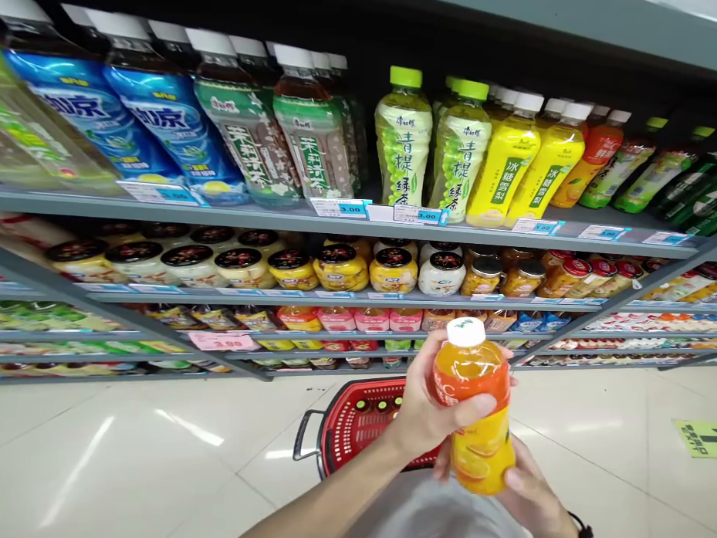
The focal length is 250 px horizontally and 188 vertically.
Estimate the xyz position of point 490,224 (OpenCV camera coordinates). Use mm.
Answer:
(195, -92, 335)

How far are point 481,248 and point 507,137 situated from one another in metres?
0.346

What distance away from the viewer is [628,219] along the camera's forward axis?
0.367 metres

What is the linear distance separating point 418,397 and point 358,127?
462mm

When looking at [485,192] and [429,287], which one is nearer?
[485,192]

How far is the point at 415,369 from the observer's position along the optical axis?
0.226 m

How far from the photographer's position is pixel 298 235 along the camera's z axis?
0.703 metres

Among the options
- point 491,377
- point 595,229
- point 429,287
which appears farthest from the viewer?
point 429,287

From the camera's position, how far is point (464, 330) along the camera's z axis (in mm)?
179

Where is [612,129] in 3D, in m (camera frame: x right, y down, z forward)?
(0.388, -0.302, 0.270)

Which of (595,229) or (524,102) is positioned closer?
(524,102)

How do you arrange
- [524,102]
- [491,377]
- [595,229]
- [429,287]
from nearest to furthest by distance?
[491,377] < [524,102] < [595,229] < [429,287]

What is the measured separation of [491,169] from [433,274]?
301 mm

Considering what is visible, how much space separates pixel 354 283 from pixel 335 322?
0.248 metres

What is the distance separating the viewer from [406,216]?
1.179 ft

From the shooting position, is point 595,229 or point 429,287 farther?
point 429,287

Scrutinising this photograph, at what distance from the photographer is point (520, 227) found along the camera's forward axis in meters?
0.323

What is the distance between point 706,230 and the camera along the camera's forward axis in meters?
0.252

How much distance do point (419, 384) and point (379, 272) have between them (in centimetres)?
34.4

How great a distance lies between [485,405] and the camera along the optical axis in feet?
0.523

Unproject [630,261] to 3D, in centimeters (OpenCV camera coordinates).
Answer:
(64.1, -2.1, 41.0)

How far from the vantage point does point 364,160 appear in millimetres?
448

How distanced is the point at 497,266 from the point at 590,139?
0.345 metres
